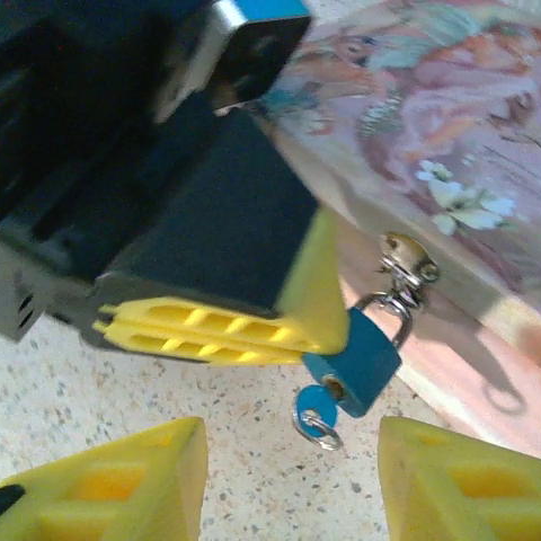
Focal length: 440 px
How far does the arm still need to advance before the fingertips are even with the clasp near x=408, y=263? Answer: 6.3 centimeters from the fingertips.
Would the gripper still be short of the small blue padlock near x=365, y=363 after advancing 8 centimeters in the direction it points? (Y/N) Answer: N.
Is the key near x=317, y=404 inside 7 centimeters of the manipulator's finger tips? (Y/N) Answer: Y.
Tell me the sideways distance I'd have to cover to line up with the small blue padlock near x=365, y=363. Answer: Should be 2.1 centimeters right.
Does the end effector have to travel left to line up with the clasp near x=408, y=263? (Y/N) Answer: N.
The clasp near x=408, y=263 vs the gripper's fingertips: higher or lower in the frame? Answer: In the frame, the clasp near x=408, y=263 appears higher than the gripper's fingertips.
